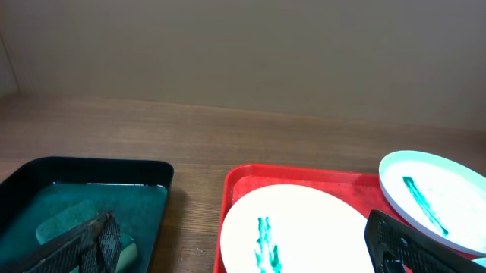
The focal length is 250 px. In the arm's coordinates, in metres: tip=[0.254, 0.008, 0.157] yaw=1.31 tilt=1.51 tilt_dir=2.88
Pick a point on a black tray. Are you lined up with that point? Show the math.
Black tray: pixel (46, 171)
Where the gripper would land, going straight down: below the image
Error right in the image ~ -0.245 m
Error up in the image ~ 0.189 m
Image right, in the arm's axes = (cos(yaw), sin(yaw)) = (cos(1.31), sin(1.31)) = (0.258, 0.966)
Image up, in the arm's axes = (-sin(yaw), cos(yaw)) = (-0.966, 0.258)
Move = error right * image right + error up * image up = -0.245 * (0.258, 0.966) + 0.189 * (-0.966, 0.258) = (-0.246, -0.188) m
New position = tip + move = (0.254, 0.008) + (-0.246, -0.188) = (0.008, -0.180) m
Distance to move = sqrt((-0.246)**2 + (-0.188)**2) = 0.310 m
Lined up (within 0.02 m)? 0.310 >= 0.02, so no
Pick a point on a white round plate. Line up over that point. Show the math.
White round plate: pixel (292, 228)
Where the gripper would land, going straight down: below the image
Error right in the image ~ 0.078 m
Error up in the image ~ 0.142 m
Image right, in the arm's axes = (cos(yaw), sin(yaw)) = (cos(1.31), sin(1.31)) = (0.258, 0.966)
Image up, in the arm's axes = (-sin(yaw), cos(yaw)) = (-0.966, 0.258)
Move = error right * image right + error up * image up = 0.078 * (0.258, 0.966) + 0.142 * (-0.966, 0.258) = (-0.117, 0.112) m
New position = tip + move = (0.254, 0.008) + (-0.117, 0.112) = (0.137, 0.120) m
Distance to move = sqrt((-0.117)**2 + 0.112**2) = 0.162 m
Lined up to begin with (within 0.02 m)? 0.162 >= 0.02, so no
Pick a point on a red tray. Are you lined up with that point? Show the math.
Red tray: pixel (353, 186)
Where the gripper would land, going straight down: below the image
Error right in the image ~ 0.191 m
Error up in the image ~ 0.234 m
Image right, in the arm's axes = (cos(yaw), sin(yaw)) = (cos(1.31), sin(1.31)) = (0.258, 0.966)
Image up, in the arm's axes = (-sin(yaw), cos(yaw)) = (-0.966, 0.258)
Move = error right * image right + error up * image up = 0.191 * (0.258, 0.966) + 0.234 * (-0.966, 0.258) = (-0.177, 0.245) m
New position = tip + move = (0.254, 0.008) + (-0.177, 0.245) = (0.077, 0.253) m
Distance to move = sqrt((-0.177)**2 + 0.245**2) = 0.302 m
Lined up (within 0.02 m)? 0.302 >= 0.02, so no
